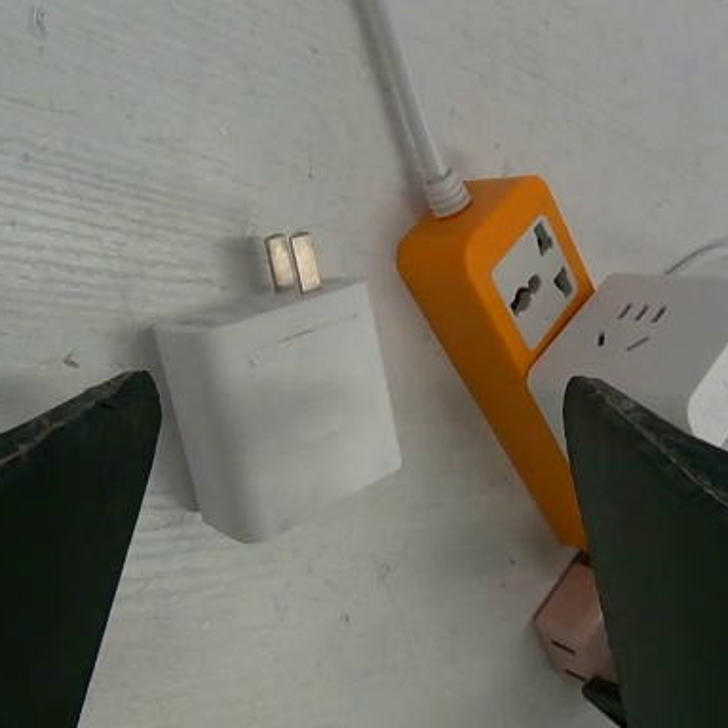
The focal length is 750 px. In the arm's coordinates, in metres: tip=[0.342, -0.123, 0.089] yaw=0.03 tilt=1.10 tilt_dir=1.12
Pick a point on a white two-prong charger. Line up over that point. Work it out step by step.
White two-prong charger: at (282, 398)
Going straight down, the gripper lands at: (250, 382)
Error right in the image ≈ 0.009 m
Error up in the image ≈ -0.004 m
Image right, in the arm's axes = (cos(yaw), sin(yaw)) = (cos(0.03), sin(0.03)) = (1.000, 0.030)
Image up, in the arm's axes = (-sin(yaw), cos(yaw)) = (-0.030, 1.000)
Move = error right · image right + error up · image up = 0.009 · (1.000, 0.030) + (-0.004) · (-0.030, 1.000) = (0.009, -0.004) m
Goal = tip + move = (0.342, -0.123) + (0.009, -0.004) = (0.351, -0.127) m
Length of the move = √(0.009² + (-0.004)²) = 0.010 m
Lined up before moving (within 0.02 m)? 0.010 < 0.02, so yes
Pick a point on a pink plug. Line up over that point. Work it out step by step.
Pink plug: at (571, 626)
Going straight down, the gripper lands at: (250, 382)
Error right in the image ≈ 0.156 m
Error up in the image ≈ -0.104 m
Image right, in the arm's axes = (cos(yaw), sin(yaw)) = (cos(0.03), sin(0.03)) = (1.000, 0.030)
Image up, in the arm's axes = (-sin(yaw), cos(yaw)) = (-0.030, 1.000)
Move = error right · image right + error up · image up = 0.156 · (1.000, 0.030) + (-0.104) · (-0.030, 1.000) = (0.159, -0.099) m
Goal = tip + move = (0.342, -0.123) + (0.159, -0.099) = (0.501, -0.222) m
Length of the move = √(0.159² + (-0.099)²) = 0.187 m
Lined up before moving (within 0.02 m)? 0.187 ≥ 0.02, so no
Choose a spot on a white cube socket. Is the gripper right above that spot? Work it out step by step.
White cube socket: at (685, 360)
Going straight down, the gripper lands at: (250, 382)
Error right in the image ≈ 0.109 m
Error up in the image ≈ 0.005 m
Image right, in the arm's axes = (cos(yaw), sin(yaw)) = (cos(0.03), sin(0.03)) = (1.000, 0.030)
Image up, in the arm's axes = (-sin(yaw), cos(yaw)) = (-0.030, 1.000)
Move = error right · image right + error up · image up = 0.109 · (1.000, 0.030) + 0.005 · (-0.030, 1.000) = (0.109, 0.008) m
Goal = tip + move = (0.342, -0.123) + (0.109, 0.008) = (0.451, -0.115) m
Length of the move = √(0.109² + 0.008²) = 0.109 m
Lined up (within 0.02 m)? 0.109 ≥ 0.02, so no
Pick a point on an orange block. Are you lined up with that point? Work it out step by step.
Orange block: at (510, 331)
Going straight down, the gripper lands at: (250, 382)
Error right in the image ≈ 0.093 m
Error up in the image ≈ 0.012 m
Image right, in the arm's axes = (cos(yaw), sin(yaw)) = (cos(0.03), sin(0.03)) = (1.000, 0.030)
Image up, in the arm's axes = (-sin(yaw), cos(yaw)) = (-0.030, 1.000)
Move = error right · image right + error up · image up = 0.093 · (1.000, 0.030) + 0.012 · (-0.030, 1.000) = (0.093, 0.015) m
Goal = tip + move = (0.342, -0.123) + (0.093, 0.015) = (0.435, -0.108) m
Length of the move = √(0.093² + 0.015²) = 0.094 m
Lined up (within 0.02 m)? 0.094 ≥ 0.02, so no
